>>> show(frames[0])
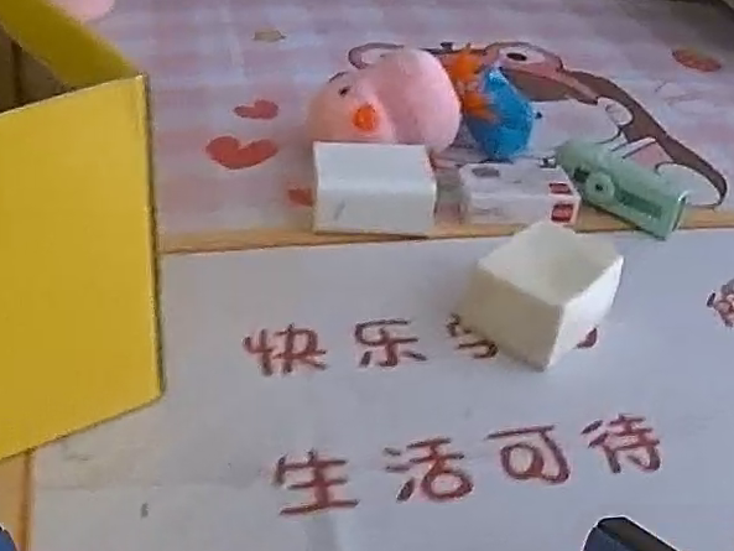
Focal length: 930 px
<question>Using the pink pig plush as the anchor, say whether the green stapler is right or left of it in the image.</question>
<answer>Right.</answer>
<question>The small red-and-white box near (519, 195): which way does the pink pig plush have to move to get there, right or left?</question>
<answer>Right.</answer>
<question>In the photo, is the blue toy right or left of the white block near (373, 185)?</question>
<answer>Right.</answer>
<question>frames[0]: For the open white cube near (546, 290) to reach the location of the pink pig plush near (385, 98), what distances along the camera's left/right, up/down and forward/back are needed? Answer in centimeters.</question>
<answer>Left: 4.9cm / up: 8.9cm / forward: 9.2cm.</answer>
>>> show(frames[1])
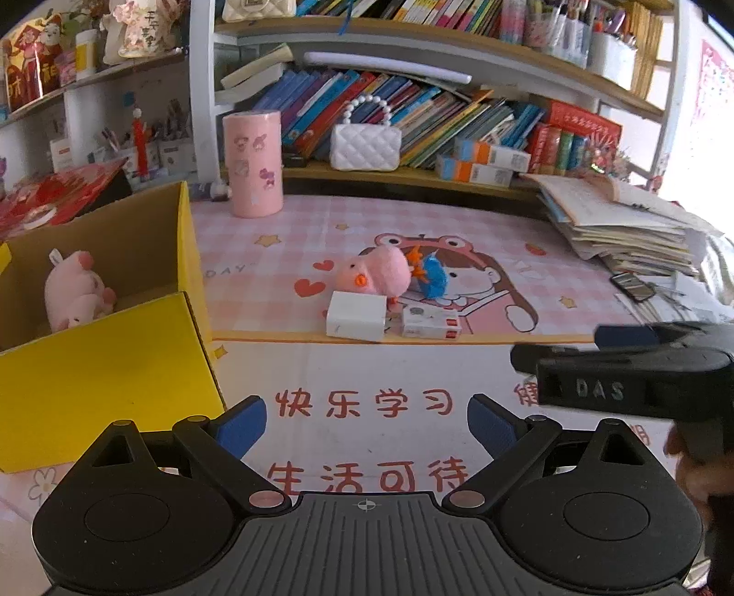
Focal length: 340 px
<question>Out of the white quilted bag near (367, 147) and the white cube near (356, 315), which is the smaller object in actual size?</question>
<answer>The white cube.</answer>
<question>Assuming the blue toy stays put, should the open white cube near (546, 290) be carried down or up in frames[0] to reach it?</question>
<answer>Up.</answer>
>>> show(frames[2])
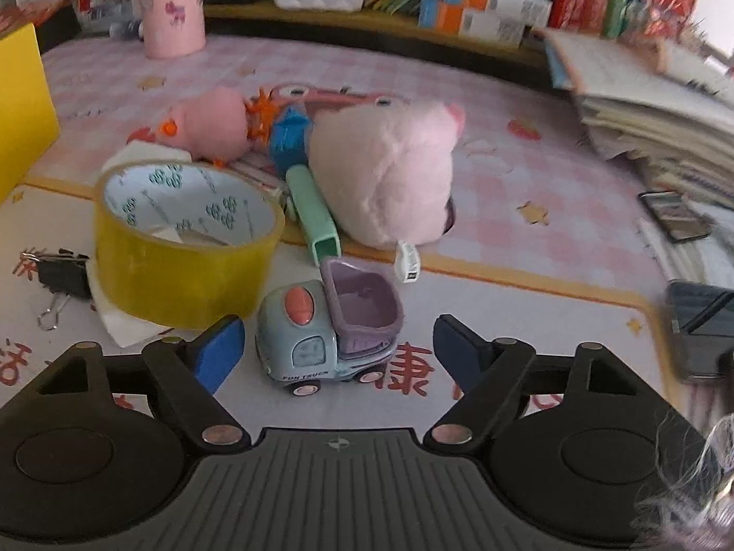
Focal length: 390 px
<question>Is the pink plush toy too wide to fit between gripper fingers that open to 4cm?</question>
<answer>Yes.</answer>
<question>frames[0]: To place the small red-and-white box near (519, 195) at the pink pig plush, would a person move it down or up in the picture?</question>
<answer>Up.</answer>
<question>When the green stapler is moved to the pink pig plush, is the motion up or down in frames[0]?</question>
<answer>Up.</answer>
